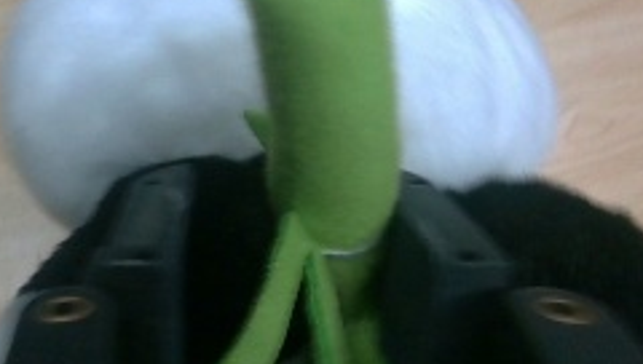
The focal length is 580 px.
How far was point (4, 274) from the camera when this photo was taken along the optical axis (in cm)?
18.0

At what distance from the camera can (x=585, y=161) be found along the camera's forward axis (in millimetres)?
236

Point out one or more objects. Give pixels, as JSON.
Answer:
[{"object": "panda plush", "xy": [194, 76]}, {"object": "green felt strip", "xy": [325, 92]}]

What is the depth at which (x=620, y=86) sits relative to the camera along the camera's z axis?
255mm

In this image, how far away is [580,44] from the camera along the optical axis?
0.262 metres

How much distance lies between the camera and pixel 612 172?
0.776ft

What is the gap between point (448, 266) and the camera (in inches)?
2.94

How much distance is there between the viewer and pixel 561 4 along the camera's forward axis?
0.888ft

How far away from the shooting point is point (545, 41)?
0.852 ft
